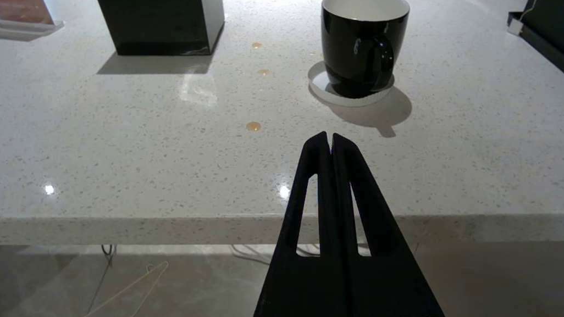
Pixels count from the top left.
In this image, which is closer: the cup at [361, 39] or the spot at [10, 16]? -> The cup at [361, 39].
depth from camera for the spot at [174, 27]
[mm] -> Roughly 479mm.
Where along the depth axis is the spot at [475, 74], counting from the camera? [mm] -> Roughly 449mm.
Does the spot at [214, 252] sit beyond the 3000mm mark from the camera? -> No.
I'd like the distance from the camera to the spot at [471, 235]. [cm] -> Roughly 29.8cm.
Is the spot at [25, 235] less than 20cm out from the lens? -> No.
